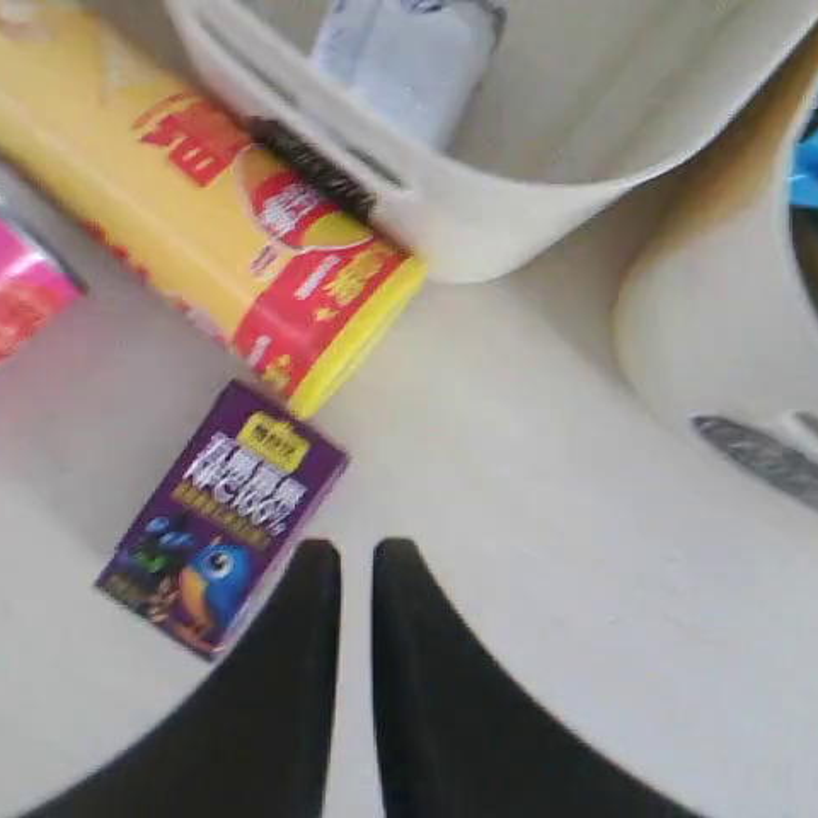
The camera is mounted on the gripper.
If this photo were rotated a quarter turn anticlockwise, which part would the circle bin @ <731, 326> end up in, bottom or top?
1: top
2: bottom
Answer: 1
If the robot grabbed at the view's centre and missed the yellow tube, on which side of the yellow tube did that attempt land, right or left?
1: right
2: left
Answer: 1
